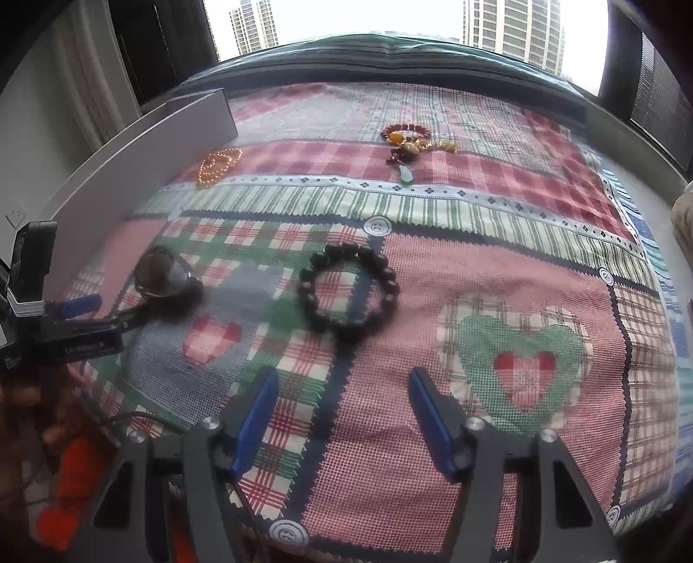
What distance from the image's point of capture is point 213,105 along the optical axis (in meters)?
0.304

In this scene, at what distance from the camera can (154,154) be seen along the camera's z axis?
280 millimetres

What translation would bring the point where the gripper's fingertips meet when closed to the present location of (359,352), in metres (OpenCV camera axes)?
(0.010, -0.004, 0.031)

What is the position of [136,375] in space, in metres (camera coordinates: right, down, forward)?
(-0.163, 0.061, 0.158)

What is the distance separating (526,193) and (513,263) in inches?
4.79

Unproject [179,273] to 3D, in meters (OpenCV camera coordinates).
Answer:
(-0.132, -0.021, 0.187)

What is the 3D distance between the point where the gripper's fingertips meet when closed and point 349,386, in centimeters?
2.5

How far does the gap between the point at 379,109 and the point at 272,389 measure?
463 millimetres

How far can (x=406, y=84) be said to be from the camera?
42.9 cm

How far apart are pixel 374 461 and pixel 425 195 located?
22.6 cm

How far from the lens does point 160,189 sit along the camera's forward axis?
0.318m

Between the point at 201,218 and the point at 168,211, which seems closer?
the point at 201,218

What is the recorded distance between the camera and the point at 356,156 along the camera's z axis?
0.934 feet

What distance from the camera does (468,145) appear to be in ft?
0.929

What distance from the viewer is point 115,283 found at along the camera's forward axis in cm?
22.0

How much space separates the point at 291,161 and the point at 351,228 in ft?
0.490

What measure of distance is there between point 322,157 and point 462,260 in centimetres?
21.0

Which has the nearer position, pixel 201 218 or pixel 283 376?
pixel 283 376

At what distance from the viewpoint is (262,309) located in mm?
183

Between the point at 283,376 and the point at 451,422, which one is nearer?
the point at 451,422

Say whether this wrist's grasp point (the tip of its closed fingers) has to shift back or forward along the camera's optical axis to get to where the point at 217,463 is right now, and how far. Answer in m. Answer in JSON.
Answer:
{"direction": "back", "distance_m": 0.070}

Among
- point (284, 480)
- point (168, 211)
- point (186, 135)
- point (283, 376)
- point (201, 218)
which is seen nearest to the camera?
point (284, 480)

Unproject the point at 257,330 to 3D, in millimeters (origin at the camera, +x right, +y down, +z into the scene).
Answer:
(-58, 22, 175)

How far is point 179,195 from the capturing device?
0.293 meters

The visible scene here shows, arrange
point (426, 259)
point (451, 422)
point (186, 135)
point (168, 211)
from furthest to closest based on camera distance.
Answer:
point (186, 135) > point (168, 211) > point (426, 259) > point (451, 422)

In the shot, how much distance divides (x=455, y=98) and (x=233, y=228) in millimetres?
520

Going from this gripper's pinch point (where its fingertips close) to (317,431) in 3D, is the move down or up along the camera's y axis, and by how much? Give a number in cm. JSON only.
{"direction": "down", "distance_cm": 3.8}
